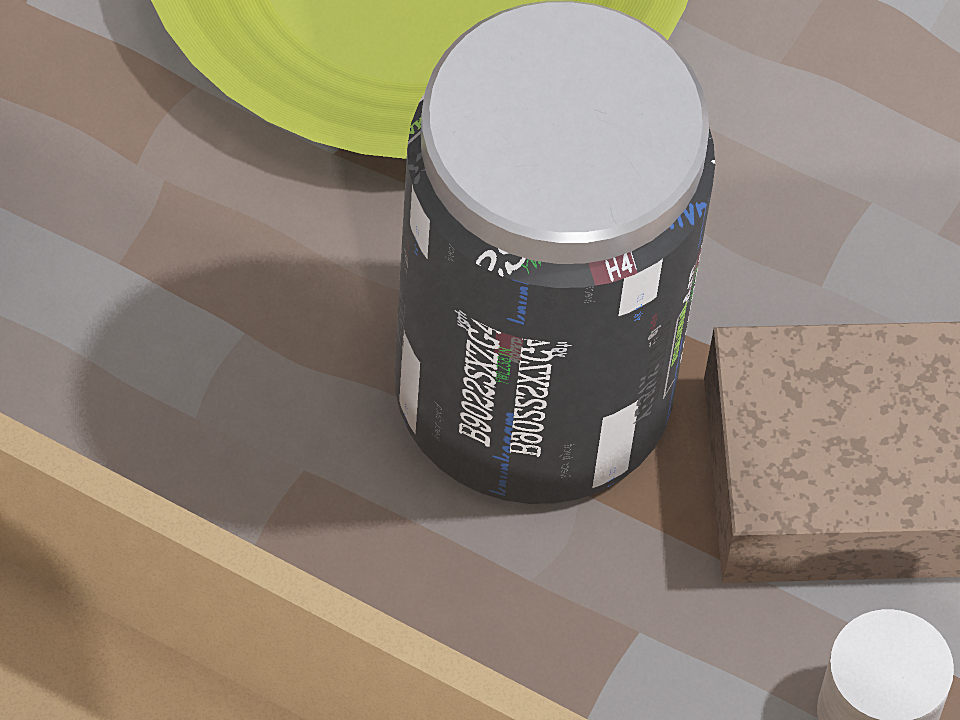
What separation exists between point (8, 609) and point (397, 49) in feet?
0.748

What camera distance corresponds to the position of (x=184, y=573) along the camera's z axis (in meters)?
1.139

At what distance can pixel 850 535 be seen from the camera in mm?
1185

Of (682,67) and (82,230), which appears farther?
(82,230)

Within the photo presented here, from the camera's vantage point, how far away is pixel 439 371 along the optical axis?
117.0cm

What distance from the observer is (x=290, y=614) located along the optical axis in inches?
44.25

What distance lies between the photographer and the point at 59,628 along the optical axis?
118.9 centimetres

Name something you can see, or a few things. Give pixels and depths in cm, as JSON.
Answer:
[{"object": "jar", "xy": [550, 249], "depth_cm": 109.1}]

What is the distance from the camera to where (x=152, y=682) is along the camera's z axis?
3.878 feet

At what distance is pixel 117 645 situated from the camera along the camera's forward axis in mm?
1187

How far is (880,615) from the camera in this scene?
117.0cm

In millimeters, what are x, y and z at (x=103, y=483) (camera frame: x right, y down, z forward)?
(-105, 34, 1132)

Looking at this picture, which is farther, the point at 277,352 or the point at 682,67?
the point at 277,352

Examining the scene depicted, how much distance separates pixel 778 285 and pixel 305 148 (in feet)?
0.505

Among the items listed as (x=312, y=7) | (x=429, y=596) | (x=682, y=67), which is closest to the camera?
(x=682, y=67)

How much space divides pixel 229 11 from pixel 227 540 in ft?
0.748

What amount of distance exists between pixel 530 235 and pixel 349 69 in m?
0.215

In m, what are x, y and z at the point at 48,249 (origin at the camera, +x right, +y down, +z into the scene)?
(-0.133, -0.034, 1.255)
